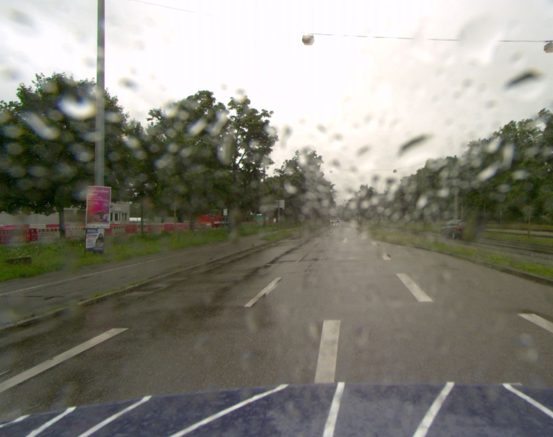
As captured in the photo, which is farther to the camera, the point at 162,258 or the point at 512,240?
the point at 512,240

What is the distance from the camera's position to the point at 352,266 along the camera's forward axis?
35.6ft

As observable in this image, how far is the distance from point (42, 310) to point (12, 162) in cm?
1631

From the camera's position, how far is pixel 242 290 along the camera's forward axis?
8.21m

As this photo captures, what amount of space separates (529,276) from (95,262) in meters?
13.9

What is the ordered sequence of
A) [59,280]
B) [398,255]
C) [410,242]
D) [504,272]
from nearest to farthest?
[504,272], [59,280], [398,255], [410,242]

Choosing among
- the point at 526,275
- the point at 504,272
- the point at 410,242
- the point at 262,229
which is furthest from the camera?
the point at 262,229

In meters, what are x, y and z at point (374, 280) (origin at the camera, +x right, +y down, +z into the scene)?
(2.62, 1.65, 8.15)

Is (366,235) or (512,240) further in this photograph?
(366,235)

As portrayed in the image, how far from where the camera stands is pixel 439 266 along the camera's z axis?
996cm

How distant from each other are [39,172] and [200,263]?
12.4m

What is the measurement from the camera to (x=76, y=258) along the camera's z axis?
13365 millimetres

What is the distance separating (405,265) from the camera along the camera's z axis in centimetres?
1063

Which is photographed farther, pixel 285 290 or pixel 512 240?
pixel 512 240

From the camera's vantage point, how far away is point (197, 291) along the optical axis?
8374 mm

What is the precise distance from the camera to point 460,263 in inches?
414

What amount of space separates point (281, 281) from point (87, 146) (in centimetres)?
1737

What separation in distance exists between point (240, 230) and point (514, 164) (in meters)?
49.6

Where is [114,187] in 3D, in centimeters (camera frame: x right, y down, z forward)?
(-968, -188, 2280)

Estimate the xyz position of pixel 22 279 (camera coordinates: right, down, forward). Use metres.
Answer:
(-6.63, 1.67, 10.35)

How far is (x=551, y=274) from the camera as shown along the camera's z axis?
22.2 ft

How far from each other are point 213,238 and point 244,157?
27.7 ft

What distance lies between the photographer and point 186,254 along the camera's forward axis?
16204mm
